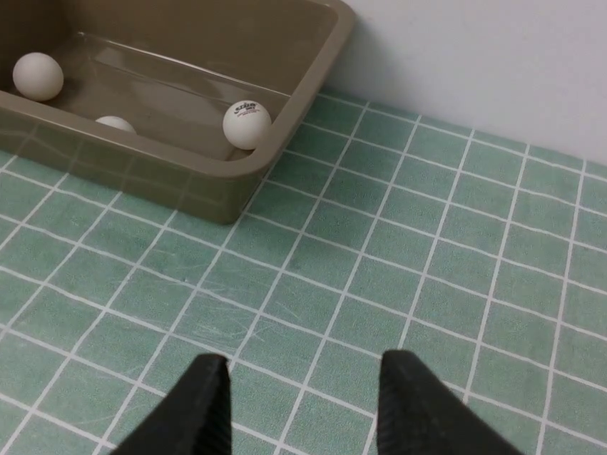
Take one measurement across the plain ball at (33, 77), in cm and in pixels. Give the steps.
True size ≈ 4.1 cm
Edges: (13, 77), (63, 77)
Apparent size = 63 - 13 = 50 px
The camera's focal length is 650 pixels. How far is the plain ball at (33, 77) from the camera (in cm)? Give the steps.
Depth = focal length · true size / apparent size = 650 · 4.1 / 50 = 53.3 cm
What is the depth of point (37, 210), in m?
0.489
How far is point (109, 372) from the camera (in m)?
0.406
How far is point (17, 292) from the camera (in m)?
0.441
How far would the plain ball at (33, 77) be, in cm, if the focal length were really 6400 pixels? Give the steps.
Depth = focal length · true size / apparent size = 6400 · 4.1 / 50 = 524.8 cm
